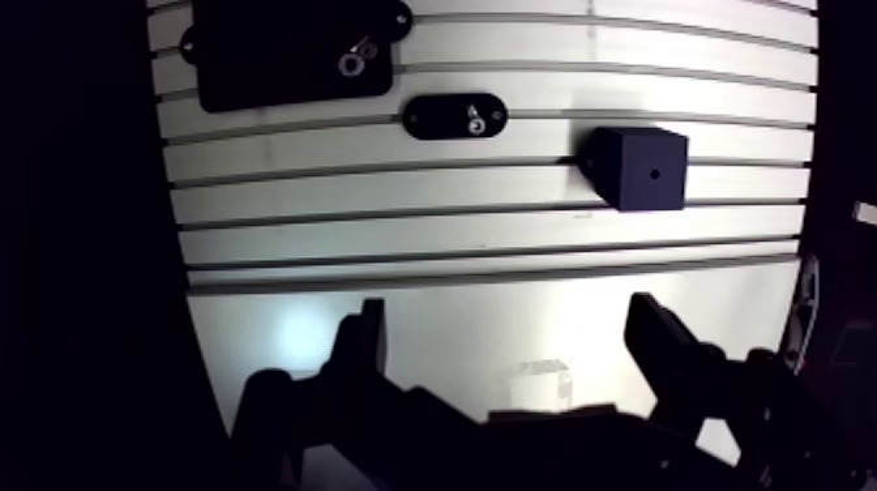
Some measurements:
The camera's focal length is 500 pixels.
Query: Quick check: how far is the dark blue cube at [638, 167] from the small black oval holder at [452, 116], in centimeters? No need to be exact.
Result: 19 cm.
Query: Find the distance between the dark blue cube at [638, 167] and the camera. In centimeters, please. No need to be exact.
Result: 44 cm.
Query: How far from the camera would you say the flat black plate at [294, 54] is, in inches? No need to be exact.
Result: 18 in.
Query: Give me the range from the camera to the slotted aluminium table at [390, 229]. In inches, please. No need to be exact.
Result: 21 in.
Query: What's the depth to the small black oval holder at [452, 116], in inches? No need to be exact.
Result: 19 in.
